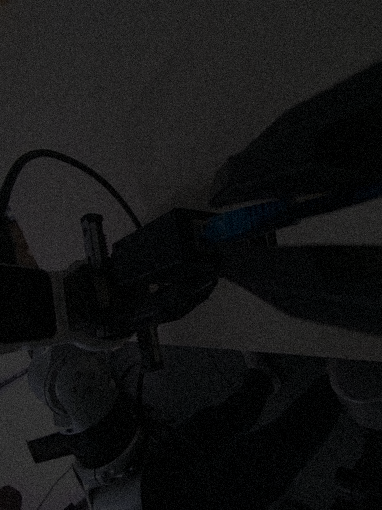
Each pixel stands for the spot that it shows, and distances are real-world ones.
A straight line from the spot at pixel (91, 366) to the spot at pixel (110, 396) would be 3.1 cm long.
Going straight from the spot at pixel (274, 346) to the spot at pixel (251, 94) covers 20.5 cm.
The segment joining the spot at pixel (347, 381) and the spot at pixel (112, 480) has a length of 28.4 cm.
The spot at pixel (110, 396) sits 25.9 cm from the camera.
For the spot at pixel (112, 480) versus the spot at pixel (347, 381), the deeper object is the spot at pixel (347, 381).
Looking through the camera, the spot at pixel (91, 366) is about 25.2 cm away.
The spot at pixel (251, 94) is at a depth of 21.8 cm.
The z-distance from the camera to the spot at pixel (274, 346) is 27.9 cm.
